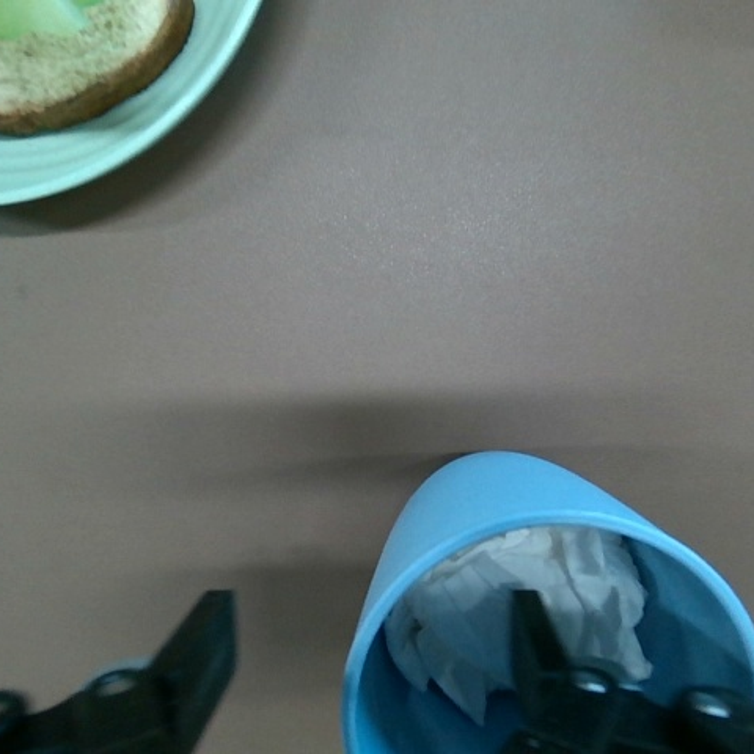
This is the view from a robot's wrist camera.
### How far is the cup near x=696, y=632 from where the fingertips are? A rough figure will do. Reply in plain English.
Distance from the claw tips to the cup near x=696, y=632 is estimated at 8 centimetres.

